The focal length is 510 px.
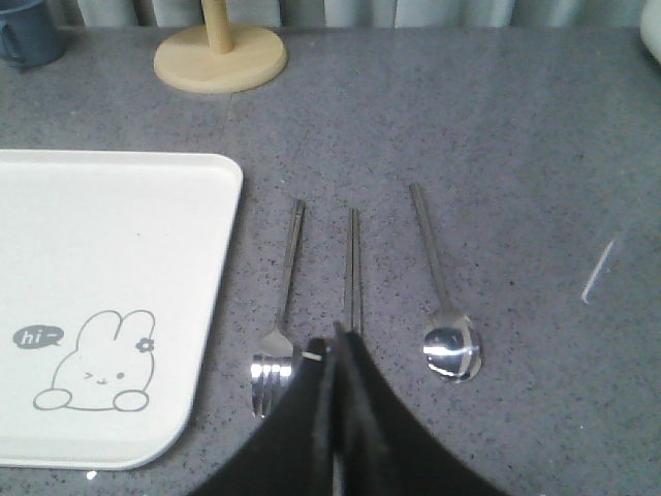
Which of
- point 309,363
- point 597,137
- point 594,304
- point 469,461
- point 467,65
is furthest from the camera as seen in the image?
point 467,65

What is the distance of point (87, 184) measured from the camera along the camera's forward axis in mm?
434

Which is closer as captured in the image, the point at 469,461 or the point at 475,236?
the point at 469,461

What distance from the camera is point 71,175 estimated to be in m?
0.44

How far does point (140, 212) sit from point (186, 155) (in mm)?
68

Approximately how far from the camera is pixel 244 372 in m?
0.32

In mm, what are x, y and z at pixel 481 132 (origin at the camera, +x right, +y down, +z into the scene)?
(147, -98, 486)

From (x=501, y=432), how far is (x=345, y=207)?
0.20 meters

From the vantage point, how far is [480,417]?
0.30 meters

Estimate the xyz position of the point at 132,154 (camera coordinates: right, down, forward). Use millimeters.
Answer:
(-171, -72, 449)

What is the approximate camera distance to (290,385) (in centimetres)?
9.0

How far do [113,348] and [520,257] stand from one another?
0.955ft

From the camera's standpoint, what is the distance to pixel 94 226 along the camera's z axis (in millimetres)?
401

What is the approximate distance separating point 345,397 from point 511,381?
0.850ft

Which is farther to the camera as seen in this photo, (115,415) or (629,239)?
(629,239)

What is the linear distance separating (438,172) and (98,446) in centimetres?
32.7

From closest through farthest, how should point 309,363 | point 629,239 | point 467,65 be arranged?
1. point 309,363
2. point 629,239
3. point 467,65

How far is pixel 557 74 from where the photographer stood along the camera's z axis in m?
0.56

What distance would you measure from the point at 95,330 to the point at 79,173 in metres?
0.17

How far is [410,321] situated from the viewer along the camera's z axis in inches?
13.50

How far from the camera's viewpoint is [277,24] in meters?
0.65

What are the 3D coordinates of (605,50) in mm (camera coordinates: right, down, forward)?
(323, -215, 594)

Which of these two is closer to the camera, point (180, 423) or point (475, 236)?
point (180, 423)
